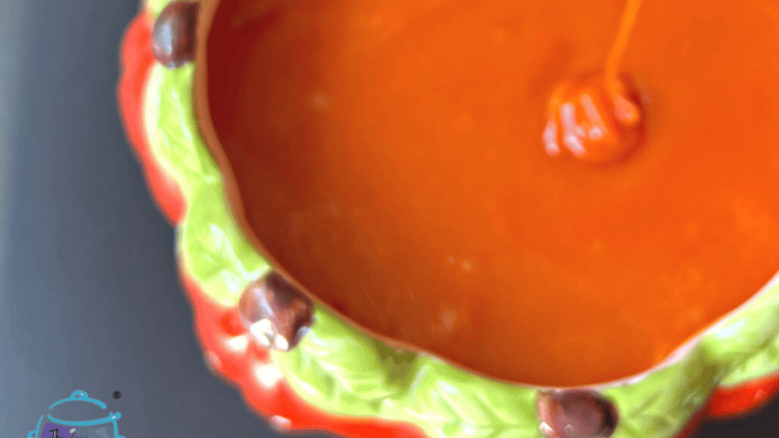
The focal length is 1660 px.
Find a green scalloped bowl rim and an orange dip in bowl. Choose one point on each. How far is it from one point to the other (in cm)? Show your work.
Green scalloped bowl rim: pixel (425, 376), depth ≈ 20.9 cm
Orange dip in bowl: pixel (454, 110), depth ≈ 23.1 cm
Difference across the image ≈ 3.2 cm
Depth difference = 23.1 − 20.9 = 2.2 cm
Distance = √(difference across the image² + depth difference²) = √(3.2² + 2.2²) = 3.9 cm
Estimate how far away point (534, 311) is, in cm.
22.2
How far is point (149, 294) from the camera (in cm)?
26.2
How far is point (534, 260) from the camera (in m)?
0.225
